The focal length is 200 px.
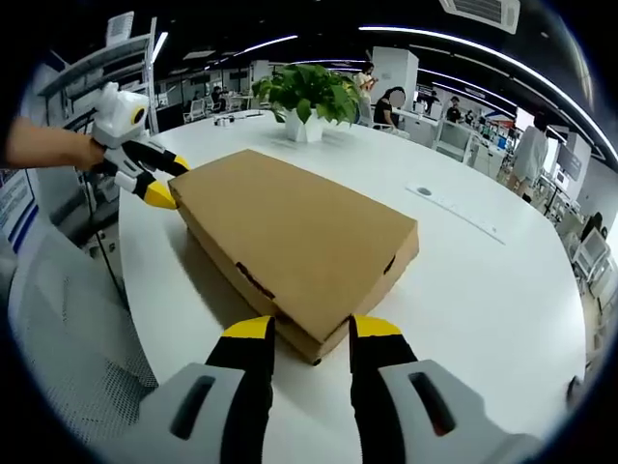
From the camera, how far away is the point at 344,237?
0.16m

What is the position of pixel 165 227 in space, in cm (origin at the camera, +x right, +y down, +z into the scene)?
(-25.8, -0.1, 29.8)

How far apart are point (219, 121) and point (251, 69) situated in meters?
6.18

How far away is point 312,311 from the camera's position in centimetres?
10.9

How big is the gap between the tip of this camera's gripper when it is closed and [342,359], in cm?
8.3

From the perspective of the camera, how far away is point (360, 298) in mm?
117

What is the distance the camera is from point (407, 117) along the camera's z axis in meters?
2.46

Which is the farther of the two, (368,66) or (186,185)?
(368,66)

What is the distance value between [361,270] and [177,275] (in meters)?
0.23

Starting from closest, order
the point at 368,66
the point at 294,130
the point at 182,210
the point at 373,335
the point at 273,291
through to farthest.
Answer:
the point at 373,335 → the point at 273,291 → the point at 182,210 → the point at 294,130 → the point at 368,66

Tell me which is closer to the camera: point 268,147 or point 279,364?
point 279,364

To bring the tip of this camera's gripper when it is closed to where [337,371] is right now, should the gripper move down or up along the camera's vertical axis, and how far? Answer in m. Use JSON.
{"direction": "down", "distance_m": 0.079}

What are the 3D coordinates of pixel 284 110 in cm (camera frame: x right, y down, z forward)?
(-8.9, -40.8, 62.0)

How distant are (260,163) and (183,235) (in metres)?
0.17

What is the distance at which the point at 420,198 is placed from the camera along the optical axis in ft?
1.36

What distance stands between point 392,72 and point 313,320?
5872mm

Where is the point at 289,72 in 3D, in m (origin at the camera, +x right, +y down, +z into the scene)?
(-0.063, -0.472, 0.481)

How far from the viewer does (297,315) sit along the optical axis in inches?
4.23

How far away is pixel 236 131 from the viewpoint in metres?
0.84

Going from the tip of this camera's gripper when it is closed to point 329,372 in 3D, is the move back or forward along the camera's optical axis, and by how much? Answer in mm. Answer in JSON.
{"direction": "forward", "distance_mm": 27}

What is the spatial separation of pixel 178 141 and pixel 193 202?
34.97 inches

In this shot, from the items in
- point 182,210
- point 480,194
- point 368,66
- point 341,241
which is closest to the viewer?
point 341,241

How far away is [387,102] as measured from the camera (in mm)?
2222

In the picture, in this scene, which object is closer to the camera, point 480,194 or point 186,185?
point 186,185

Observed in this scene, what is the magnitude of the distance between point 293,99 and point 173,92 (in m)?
6.28

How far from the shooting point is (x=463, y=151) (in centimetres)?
175.6

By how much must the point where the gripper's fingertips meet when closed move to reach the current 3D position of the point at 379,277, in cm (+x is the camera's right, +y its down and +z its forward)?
(3.7, -2.1, 0.3)
